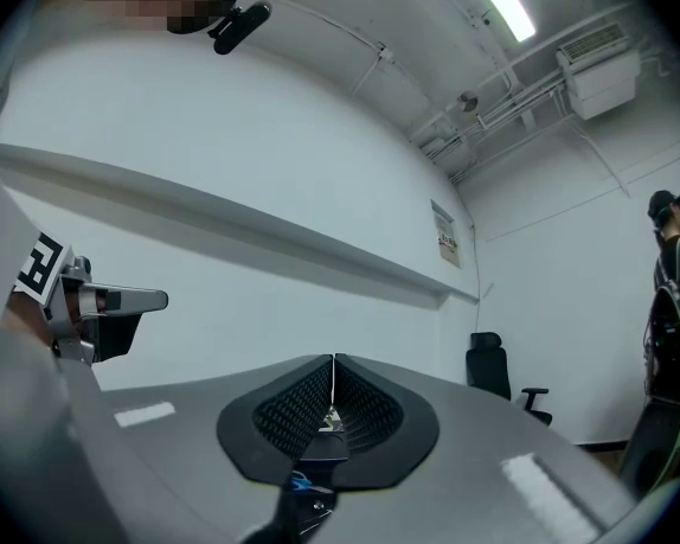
[INFO] pixel <467, 245> range from camera: 65 inches
[INFO] pixel <280, 157> range from camera: 26 inches
[INFO] pixel <390, 199> range from camera: 40 inches
[INFO] pixel <446, 336> range from camera: 49 inches
